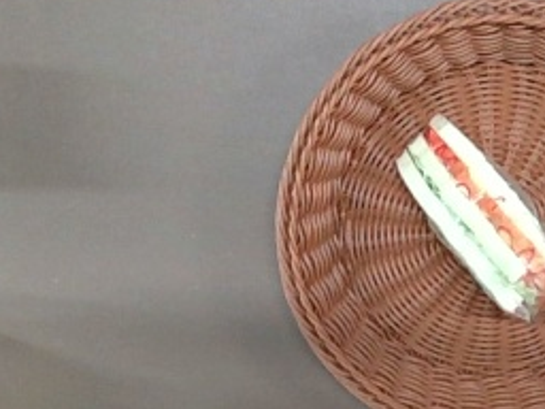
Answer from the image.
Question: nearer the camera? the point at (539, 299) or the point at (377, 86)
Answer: the point at (539, 299)

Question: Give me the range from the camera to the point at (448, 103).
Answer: 56.6 cm

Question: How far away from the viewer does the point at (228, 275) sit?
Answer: 61.6 cm

